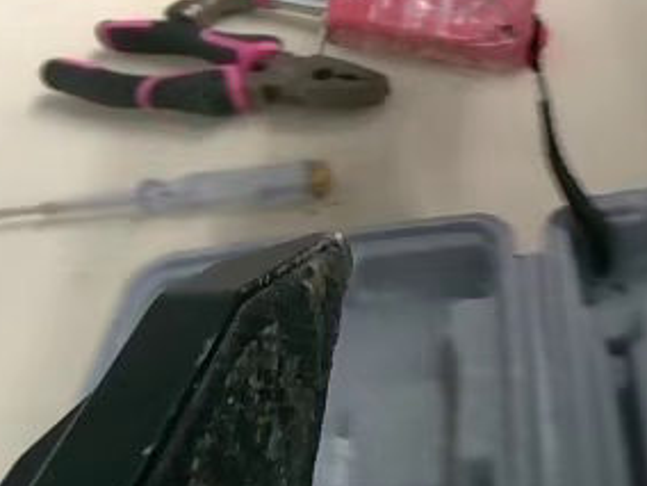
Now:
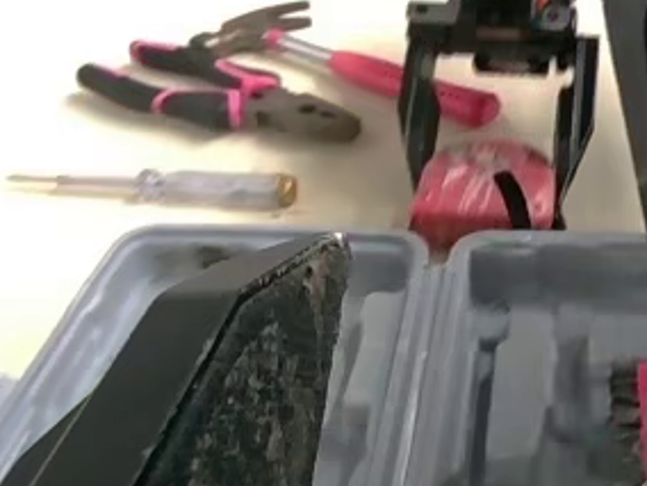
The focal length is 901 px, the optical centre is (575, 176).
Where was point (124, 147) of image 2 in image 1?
[113, 155]
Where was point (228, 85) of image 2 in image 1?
[223, 59]
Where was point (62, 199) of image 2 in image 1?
[52, 232]
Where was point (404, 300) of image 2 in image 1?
[500, 305]
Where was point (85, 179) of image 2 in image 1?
[75, 203]
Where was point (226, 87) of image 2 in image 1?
[221, 63]
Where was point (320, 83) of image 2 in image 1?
[329, 40]
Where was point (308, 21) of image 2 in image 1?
out of view
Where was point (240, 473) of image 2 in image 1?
on the gripper
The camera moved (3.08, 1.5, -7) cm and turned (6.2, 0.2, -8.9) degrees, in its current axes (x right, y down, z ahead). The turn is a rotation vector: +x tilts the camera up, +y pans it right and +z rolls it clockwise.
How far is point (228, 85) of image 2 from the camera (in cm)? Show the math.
Match in image 1: (223, 59)
Lens distortion: small
With the camera's turn undone = (223, 59) rotated by (-6.2, -0.2, 8.9) degrees = (238, 104)
Shift in y = 104 - 85 = 19 px
Pixels from centre = 104 - 176 = -72 px
Depth = (focal length * move down - pixels from centre * move ahead) / shift = (901 * 1.5 - (-72) * (-7)) / 19 = (1351.5 - 504) / 19 = 847.5 / 19 = 44.6 cm
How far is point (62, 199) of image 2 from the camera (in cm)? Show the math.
Match in image 1: (52, 232)
Lens distortion: too large to triangulate
Depth ≈ 38.5 cm
